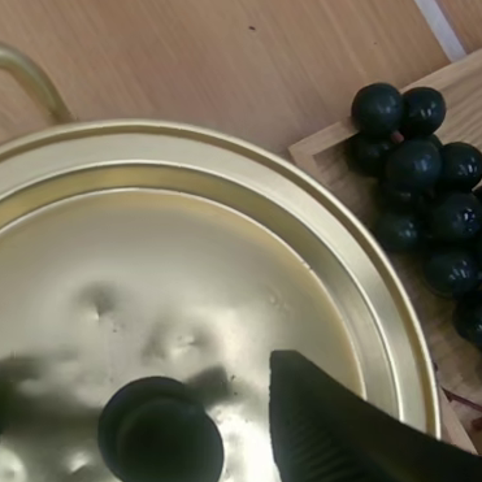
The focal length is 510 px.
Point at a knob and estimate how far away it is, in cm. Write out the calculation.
Location: (161, 442)
Edges: (117, 476), (207, 413)
Apparent size = √((207 - 117)² + (476 - 413)²) = 110 px
Actual size ≈ 2.4 cm
Distance = focal length × actual size / apparent size = 510 × 2.4 / 110 = 11.1 cm
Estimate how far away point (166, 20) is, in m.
0.230
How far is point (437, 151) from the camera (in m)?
0.197
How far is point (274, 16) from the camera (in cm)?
24.3
